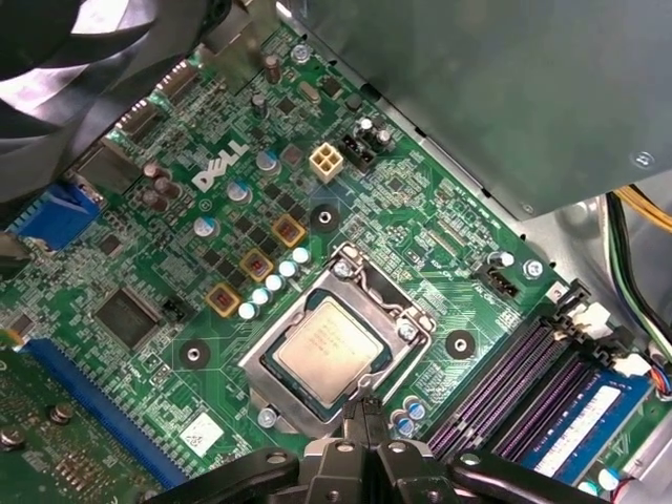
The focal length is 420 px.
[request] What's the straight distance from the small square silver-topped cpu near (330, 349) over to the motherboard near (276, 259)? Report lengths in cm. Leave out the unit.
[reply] 4.1
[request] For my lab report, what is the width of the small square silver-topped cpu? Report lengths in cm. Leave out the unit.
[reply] 3.0
